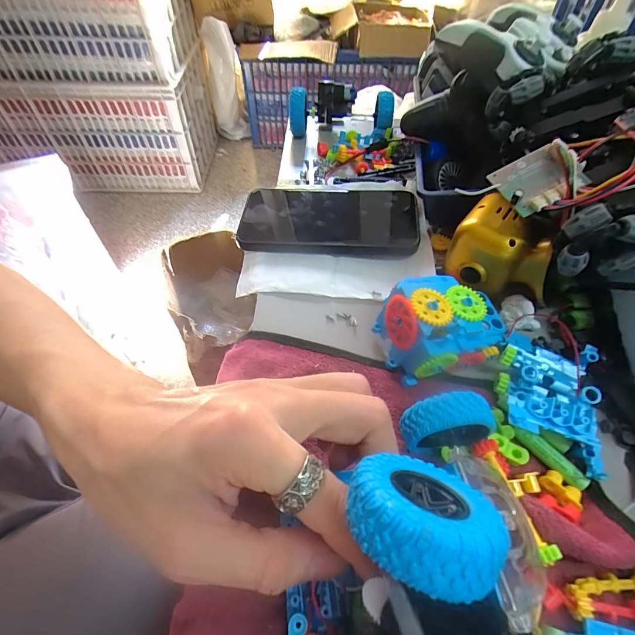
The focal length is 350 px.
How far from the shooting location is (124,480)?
139mm

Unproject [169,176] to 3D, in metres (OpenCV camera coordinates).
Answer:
(-0.639, -0.611, 1.523)

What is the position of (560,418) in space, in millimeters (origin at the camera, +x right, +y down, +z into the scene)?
(138, 57, 200)

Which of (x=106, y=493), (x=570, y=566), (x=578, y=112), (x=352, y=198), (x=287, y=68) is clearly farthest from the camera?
(x=287, y=68)

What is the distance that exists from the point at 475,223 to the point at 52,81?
1643mm

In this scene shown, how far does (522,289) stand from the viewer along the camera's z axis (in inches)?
10.44

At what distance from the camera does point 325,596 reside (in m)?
0.151

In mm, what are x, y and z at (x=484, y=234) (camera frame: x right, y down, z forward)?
(117, -59, 248)

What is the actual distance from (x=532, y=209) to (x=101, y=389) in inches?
10.49

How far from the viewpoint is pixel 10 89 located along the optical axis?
4.132ft

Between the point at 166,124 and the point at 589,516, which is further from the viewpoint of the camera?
the point at 166,124

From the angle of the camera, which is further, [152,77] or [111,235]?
[111,235]

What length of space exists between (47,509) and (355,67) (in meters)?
1.784

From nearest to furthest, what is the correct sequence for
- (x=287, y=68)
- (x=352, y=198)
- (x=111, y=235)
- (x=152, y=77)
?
1. (x=352, y=198)
2. (x=152, y=77)
3. (x=111, y=235)
4. (x=287, y=68)

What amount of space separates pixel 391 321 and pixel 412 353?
0.081 feet

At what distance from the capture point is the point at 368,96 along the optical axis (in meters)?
0.903

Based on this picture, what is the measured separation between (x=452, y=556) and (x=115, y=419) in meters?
0.148

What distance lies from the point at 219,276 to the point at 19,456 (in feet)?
2.617

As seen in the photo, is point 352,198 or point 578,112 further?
point 352,198

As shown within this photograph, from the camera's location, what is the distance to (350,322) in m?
0.267

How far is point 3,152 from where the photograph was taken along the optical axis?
4.663 feet

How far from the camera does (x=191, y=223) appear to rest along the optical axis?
1464 mm

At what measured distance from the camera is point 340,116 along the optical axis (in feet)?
1.465
